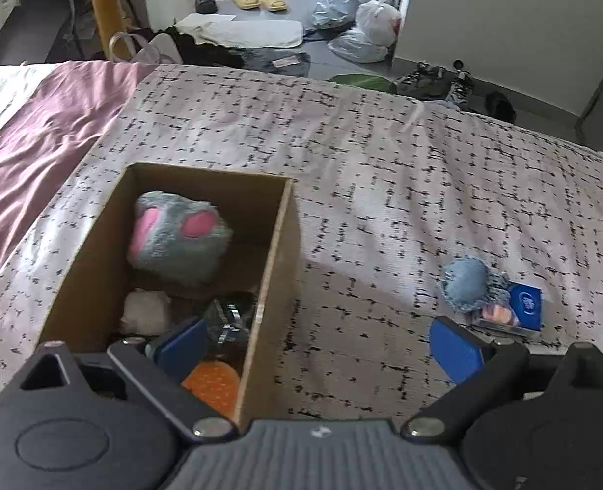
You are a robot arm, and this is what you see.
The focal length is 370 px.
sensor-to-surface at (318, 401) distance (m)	0.271
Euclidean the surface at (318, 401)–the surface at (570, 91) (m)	1.622
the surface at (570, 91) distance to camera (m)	1.141
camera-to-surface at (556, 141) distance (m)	0.468
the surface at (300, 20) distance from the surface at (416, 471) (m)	1.895
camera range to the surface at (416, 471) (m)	0.049
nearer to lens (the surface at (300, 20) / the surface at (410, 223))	surface at (410, 223)
